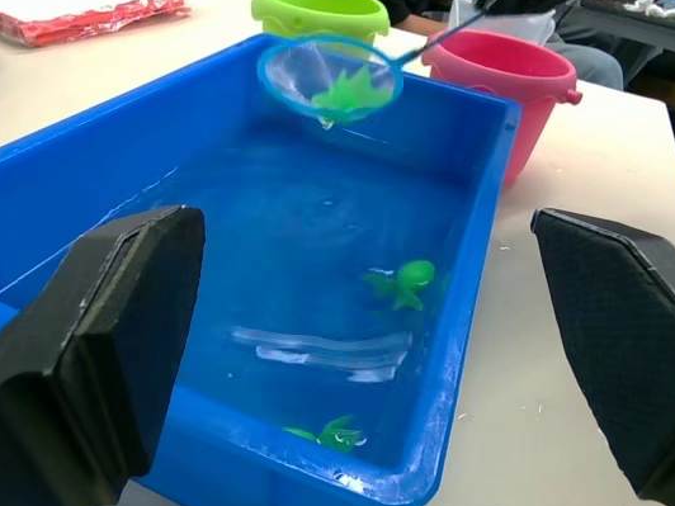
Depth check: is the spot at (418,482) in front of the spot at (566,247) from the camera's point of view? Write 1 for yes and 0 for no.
0

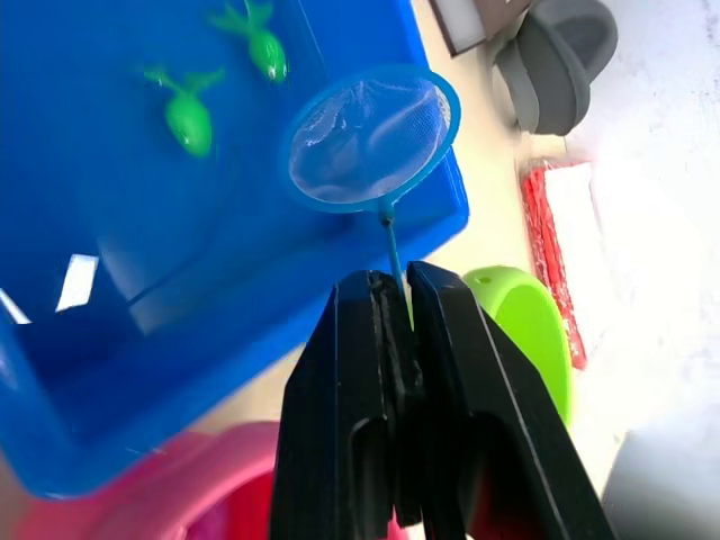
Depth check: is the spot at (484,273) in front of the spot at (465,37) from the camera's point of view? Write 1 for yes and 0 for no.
1

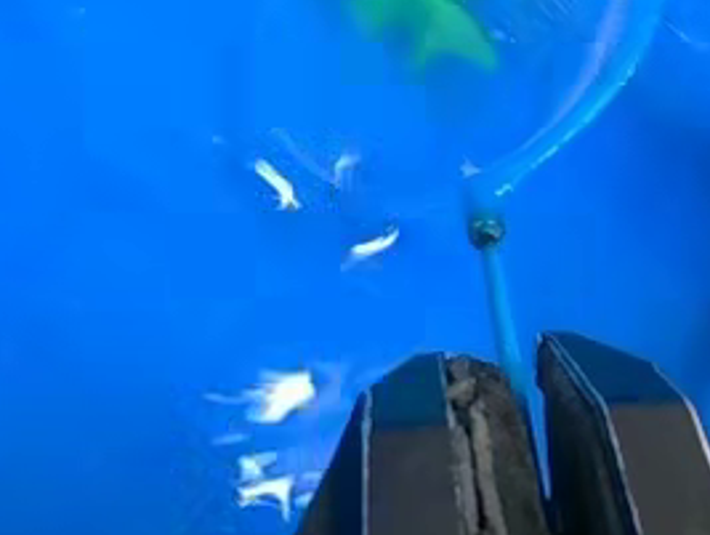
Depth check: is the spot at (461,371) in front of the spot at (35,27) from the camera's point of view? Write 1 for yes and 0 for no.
1

